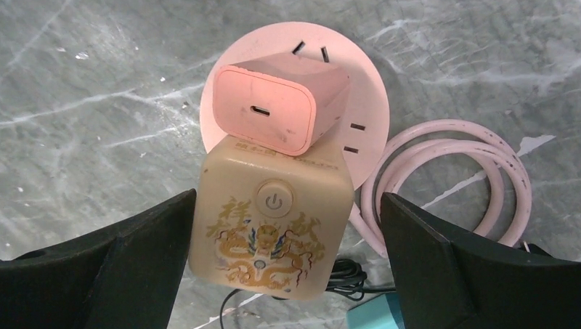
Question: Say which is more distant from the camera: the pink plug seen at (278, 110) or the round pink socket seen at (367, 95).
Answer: the round pink socket

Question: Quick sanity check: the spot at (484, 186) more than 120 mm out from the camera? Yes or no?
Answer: yes

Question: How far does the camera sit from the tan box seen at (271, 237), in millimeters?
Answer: 117 mm

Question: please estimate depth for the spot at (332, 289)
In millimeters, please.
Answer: 209 mm

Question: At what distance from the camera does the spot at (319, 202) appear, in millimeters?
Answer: 112 mm

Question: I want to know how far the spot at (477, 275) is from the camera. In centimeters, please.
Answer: 6.6 cm

